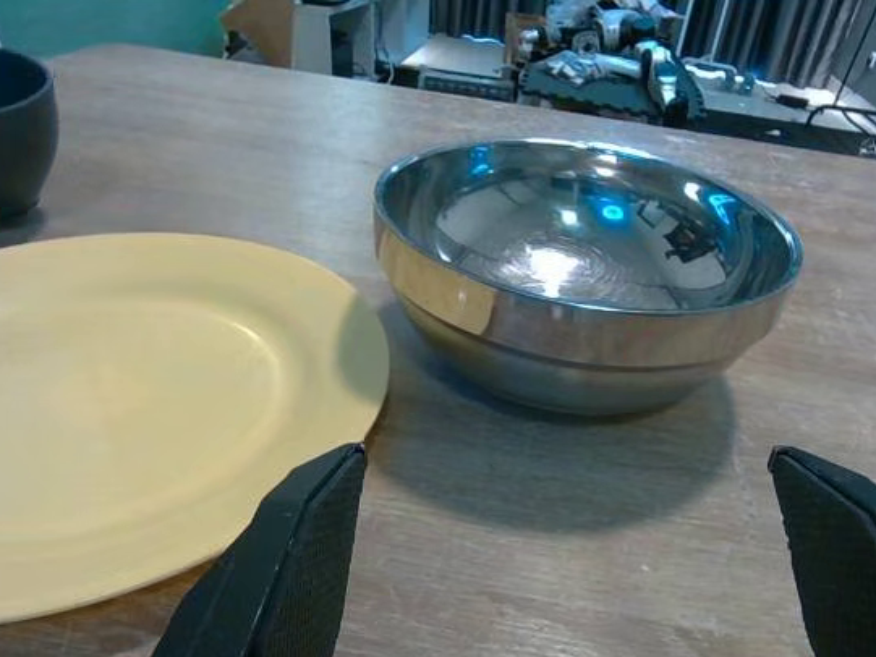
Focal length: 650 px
the bowl_width (centimetres) = 14
sensor-to-bowl distance (centimetres) = 30
